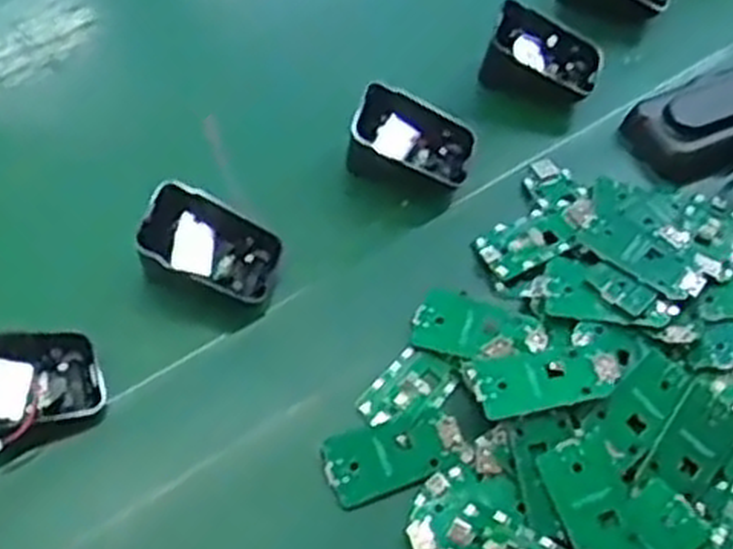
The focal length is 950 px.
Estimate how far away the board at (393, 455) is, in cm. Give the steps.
Edge pixels: (326, 478), (449, 437)
True size ~ 6.0 cm
Size in pixels = sqrt((449 - 326)**2 + (478 - 437)**2) = 130 px
Distance from the camera = focal length * true size / size in pixels = 950 * 6.0 / 130 = 43.8 cm
